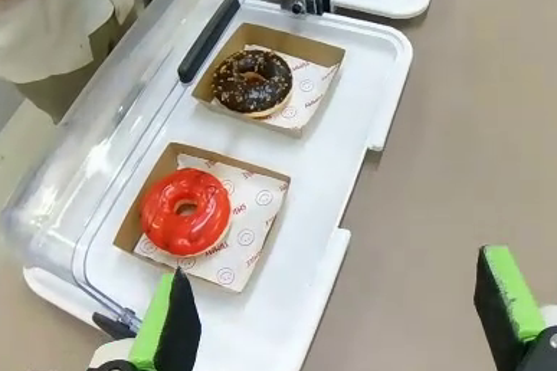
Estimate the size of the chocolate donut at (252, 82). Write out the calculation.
Physical span ≈ 9.1 cm
Opposite edges: (212, 83), (291, 83)
Span in pixels = 291 - 212 = 79 px
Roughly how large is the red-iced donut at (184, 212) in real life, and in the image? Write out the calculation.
Physical span ≈ 9.0 cm
Opposite edges: (145, 233), (226, 193)
Span in pixels = √((226 - 145)² + (233 - 193)²) = 90 px
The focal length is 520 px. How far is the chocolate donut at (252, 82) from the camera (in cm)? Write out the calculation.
Depth = focal length × physical span / span in pixels = 520 × 9.1 / 79 = 59.9 cm
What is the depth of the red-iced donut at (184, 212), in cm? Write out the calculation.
Depth = focal length × physical span / span in pixels = 520 × 9.0 / 90 = 52.0 cm
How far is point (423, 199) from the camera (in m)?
0.531
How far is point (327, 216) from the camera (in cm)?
52.0
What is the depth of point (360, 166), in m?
0.540
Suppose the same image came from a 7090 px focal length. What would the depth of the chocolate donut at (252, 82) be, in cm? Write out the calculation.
Depth = focal length × physical span / span in pixels = 7090 × 9.1 / 79 = 816.7 cm
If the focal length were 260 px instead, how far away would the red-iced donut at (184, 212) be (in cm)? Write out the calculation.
Depth = focal length × physical span / span in pixels = 260 × 9.0 / 90 = 26.0 cm
